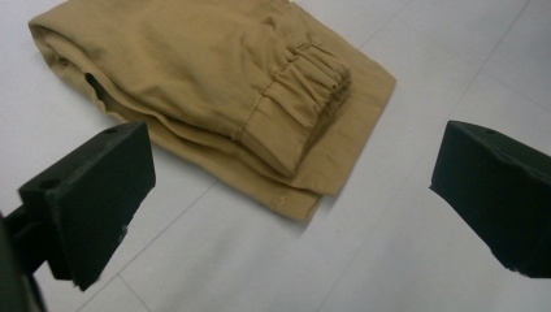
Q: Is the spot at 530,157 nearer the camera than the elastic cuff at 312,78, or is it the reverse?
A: spot at 530,157
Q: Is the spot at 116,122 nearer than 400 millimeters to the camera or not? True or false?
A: True.
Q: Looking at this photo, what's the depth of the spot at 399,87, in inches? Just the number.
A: 9.0
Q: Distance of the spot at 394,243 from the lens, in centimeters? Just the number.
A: 17.0
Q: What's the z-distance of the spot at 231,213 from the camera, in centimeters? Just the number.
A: 16.9
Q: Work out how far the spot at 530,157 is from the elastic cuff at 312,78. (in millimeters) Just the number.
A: 123
